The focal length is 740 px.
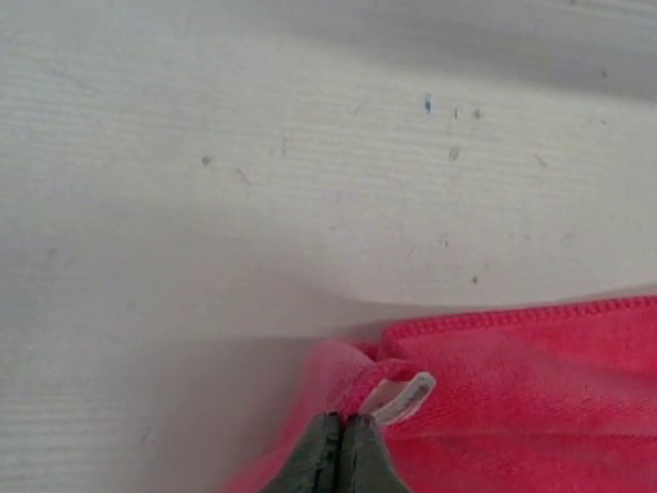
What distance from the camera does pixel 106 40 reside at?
9.31 inches

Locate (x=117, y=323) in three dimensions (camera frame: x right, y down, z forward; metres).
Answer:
(-0.067, 0.025, 0.240)

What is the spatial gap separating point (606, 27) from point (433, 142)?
0.262 feet

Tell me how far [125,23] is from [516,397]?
17.4cm

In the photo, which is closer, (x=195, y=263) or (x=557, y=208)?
(x=195, y=263)

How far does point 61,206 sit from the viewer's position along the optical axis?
0.774 feet

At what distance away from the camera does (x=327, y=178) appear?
0.251 meters

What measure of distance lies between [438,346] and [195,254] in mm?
87

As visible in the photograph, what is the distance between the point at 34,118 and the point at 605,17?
0.651ft

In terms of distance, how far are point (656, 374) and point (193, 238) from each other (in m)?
0.176

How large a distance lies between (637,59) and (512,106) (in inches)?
2.13

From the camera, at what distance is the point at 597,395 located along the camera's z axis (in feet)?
0.830

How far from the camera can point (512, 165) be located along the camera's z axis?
263 mm

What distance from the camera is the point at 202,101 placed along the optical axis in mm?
243

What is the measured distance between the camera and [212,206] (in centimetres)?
24.4

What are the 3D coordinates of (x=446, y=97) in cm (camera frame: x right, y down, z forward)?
(4.1, -5.2, 25.8)

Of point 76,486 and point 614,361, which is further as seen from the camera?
point 614,361

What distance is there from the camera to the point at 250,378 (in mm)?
249

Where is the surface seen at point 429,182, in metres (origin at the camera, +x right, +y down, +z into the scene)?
(0.036, -0.022, 0.258)

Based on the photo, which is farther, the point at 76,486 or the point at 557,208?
the point at 557,208

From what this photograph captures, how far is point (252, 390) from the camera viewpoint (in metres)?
0.249
